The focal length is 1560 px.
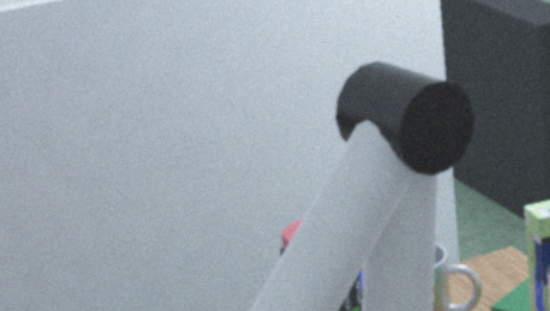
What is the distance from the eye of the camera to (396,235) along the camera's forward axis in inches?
46.34

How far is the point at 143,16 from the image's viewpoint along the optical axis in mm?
1809

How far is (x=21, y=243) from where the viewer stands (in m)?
1.830

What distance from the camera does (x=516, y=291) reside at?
1.716 meters

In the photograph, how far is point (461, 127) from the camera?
1163 mm

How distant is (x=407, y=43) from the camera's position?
6.416 ft

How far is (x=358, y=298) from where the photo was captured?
166.0cm
